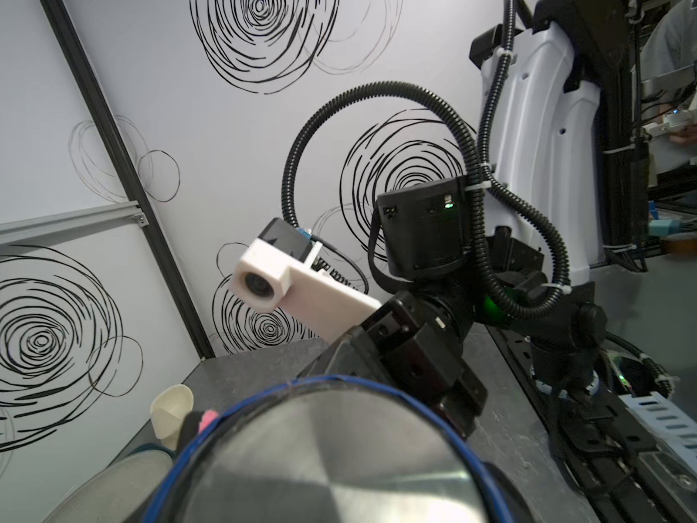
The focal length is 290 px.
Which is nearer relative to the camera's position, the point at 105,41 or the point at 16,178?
the point at 16,178

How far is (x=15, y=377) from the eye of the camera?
436 mm

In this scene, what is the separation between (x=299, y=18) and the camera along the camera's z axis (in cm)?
58.3

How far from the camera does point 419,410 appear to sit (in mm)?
73

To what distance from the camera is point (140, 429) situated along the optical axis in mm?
605

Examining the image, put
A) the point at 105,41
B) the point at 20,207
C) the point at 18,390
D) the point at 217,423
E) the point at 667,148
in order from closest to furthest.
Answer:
the point at 217,423
the point at 18,390
the point at 20,207
the point at 105,41
the point at 667,148

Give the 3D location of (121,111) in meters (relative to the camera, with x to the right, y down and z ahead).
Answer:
(-0.550, -0.338, 0.672)

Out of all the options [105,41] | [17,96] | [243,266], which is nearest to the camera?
[243,266]

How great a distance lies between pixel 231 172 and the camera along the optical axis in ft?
2.253

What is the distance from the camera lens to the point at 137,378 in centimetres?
62.7

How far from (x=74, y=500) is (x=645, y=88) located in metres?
1.124

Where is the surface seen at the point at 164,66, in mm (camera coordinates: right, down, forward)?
(-416, -410, 633)

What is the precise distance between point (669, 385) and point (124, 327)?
921mm

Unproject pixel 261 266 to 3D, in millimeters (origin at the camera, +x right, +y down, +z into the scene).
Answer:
(-48, 3, 157)

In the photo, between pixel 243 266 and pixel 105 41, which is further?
pixel 105 41

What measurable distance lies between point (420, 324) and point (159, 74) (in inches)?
31.56

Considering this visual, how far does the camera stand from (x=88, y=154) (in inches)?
24.72

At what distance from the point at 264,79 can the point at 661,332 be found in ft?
2.614

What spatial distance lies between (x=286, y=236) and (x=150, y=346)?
698 millimetres

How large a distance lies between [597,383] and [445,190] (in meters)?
0.355

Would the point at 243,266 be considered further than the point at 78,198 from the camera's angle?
No

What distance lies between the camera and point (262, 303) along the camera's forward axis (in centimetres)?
16.9

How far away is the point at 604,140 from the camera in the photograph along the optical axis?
585 millimetres
